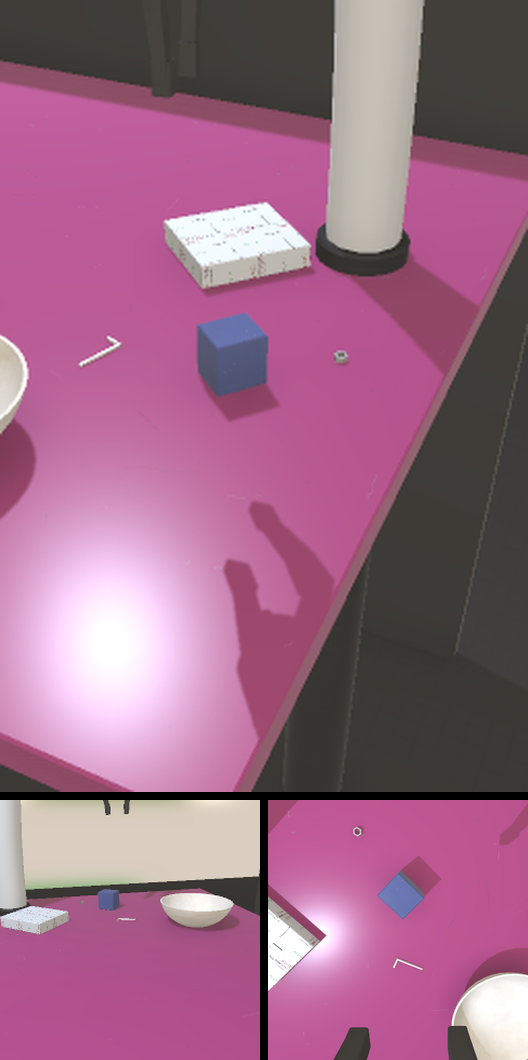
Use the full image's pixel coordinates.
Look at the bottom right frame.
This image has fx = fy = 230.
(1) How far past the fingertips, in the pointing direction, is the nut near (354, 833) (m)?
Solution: 0.23
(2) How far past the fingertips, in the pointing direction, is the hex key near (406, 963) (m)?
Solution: 0.23
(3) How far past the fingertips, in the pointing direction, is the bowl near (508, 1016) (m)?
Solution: 0.23
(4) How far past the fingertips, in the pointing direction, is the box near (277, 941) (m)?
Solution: 0.20
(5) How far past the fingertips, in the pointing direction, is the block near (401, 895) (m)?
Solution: 0.19
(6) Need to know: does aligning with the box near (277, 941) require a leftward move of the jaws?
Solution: yes
